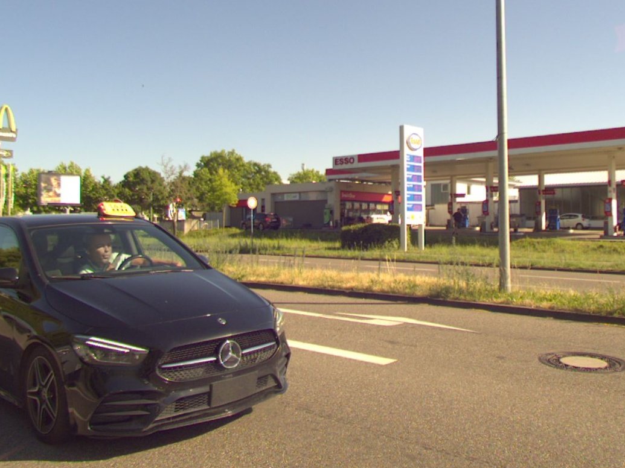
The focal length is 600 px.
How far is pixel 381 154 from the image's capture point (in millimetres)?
42420

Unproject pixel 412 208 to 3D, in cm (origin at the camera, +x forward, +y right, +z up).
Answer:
(3126, 524, 129)

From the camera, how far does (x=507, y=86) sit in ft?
31.5

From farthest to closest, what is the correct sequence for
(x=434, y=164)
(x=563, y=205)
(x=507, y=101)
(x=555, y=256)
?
(x=563, y=205)
(x=434, y=164)
(x=555, y=256)
(x=507, y=101)

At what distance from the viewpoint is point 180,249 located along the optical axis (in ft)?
18.5

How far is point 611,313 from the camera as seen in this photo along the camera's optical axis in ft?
26.6

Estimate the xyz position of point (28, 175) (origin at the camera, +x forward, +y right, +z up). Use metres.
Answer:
(78.19, -36.14, 7.27)

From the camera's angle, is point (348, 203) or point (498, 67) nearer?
point (498, 67)

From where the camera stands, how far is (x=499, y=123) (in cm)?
957

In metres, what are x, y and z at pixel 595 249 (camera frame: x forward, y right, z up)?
(29.11, 13.95, -0.75)

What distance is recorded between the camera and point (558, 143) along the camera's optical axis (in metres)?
33.7

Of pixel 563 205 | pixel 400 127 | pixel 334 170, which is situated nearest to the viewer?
pixel 400 127

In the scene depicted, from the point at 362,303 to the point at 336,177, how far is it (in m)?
44.4

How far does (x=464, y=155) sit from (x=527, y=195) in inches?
1027

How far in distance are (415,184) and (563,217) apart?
2826 cm

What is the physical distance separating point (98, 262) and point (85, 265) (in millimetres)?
246

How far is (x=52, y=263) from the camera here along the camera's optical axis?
5.62m

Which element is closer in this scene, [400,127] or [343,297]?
[343,297]

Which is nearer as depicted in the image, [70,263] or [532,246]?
[70,263]

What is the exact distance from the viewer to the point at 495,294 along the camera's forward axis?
9495mm

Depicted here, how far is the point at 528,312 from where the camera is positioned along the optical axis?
8.75 m

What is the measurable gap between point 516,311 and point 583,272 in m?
13.0

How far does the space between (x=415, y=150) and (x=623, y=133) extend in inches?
442
